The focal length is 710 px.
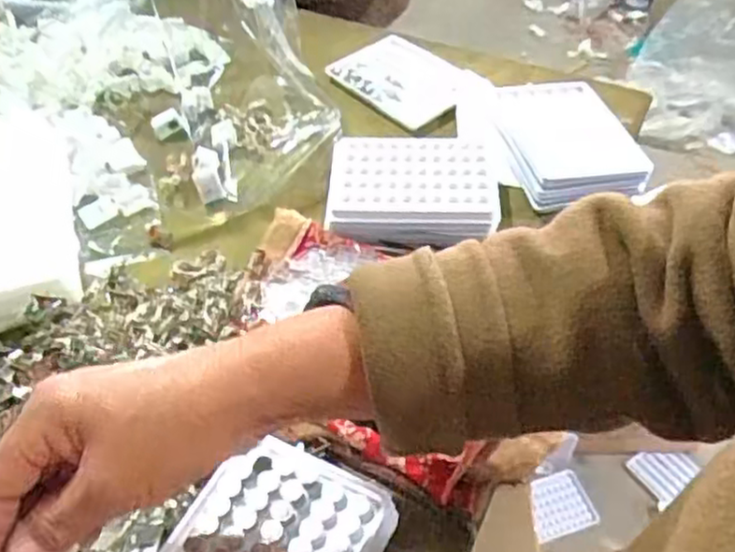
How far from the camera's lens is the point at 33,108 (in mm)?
621

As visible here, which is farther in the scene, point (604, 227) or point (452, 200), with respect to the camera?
point (452, 200)

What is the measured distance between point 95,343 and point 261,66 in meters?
0.372

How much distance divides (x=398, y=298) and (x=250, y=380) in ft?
0.224

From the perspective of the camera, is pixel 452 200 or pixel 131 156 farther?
pixel 131 156

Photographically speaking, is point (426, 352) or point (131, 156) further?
point (131, 156)

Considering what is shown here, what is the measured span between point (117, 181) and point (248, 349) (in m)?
0.350

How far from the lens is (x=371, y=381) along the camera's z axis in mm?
290

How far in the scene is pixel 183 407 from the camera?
0.276 metres

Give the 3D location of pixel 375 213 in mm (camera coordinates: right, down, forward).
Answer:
(6, -46, 522)

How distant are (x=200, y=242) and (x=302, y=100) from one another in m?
0.177

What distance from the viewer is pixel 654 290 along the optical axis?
11.42 inches

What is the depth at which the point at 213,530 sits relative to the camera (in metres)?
0.367

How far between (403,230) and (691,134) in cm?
145.4

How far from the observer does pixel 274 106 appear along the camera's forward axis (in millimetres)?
645

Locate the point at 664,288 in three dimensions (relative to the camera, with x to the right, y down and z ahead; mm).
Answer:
(121, 5, 288)

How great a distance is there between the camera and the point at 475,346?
287 mm

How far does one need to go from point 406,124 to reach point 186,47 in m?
0.250

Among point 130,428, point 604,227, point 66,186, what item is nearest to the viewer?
point 130,428

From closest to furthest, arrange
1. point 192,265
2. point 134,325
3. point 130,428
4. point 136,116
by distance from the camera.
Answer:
point 130,428 < point 134,325 < point 192,265 < point 136,116

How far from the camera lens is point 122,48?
2.309 feet

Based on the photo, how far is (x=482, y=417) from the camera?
11.78 inches

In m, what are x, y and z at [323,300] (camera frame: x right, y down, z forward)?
(-0.020, 0.011, 0.315)
